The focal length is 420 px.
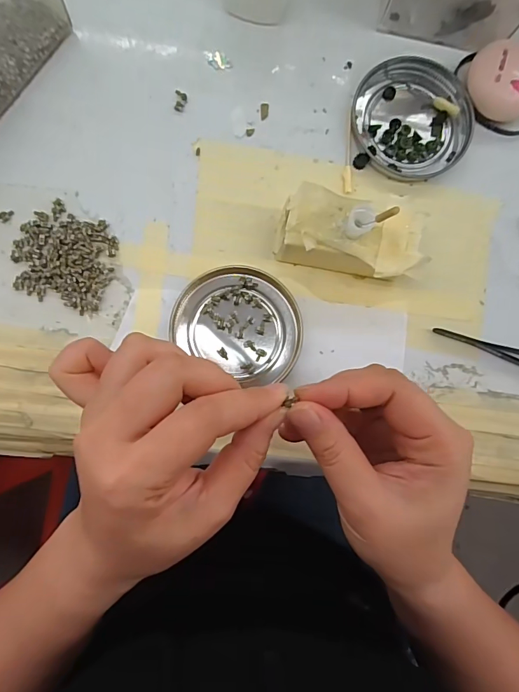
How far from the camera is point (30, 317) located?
0.849 feet

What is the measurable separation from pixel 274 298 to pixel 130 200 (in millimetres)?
111

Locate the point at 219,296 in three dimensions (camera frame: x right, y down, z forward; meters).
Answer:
(-0.026, -0.031, 0.268)

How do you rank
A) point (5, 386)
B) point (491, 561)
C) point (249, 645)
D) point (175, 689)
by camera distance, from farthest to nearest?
point (491, 561)
point (5, 386)
point (249, 645)
point (175, 689)

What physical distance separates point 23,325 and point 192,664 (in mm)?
209

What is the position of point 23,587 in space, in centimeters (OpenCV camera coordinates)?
(-13.0, 13.3, 22.4)

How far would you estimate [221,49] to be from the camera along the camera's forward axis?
290 millimetres

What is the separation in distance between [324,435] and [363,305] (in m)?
0.117

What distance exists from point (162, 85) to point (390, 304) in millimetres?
204

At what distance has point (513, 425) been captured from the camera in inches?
10.74

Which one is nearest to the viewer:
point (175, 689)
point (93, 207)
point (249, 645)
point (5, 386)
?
point (175, 689)

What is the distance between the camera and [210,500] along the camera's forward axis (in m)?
0.181

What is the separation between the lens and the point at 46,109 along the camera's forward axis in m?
0.274

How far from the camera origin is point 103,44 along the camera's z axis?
11.20 inches

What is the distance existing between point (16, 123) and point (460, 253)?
0.967ft

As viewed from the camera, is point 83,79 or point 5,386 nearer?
point 5,386

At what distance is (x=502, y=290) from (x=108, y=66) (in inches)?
11.63

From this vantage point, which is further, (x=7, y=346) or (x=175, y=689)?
(x=7, y=346)

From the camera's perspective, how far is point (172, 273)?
0.884 feet

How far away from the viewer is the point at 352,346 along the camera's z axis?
10.71 inches

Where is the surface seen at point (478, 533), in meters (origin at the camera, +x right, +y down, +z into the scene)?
(0.539, 0.463, 1.023)

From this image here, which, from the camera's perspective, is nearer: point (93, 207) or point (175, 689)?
point (175, 689)

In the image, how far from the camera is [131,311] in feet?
0.869
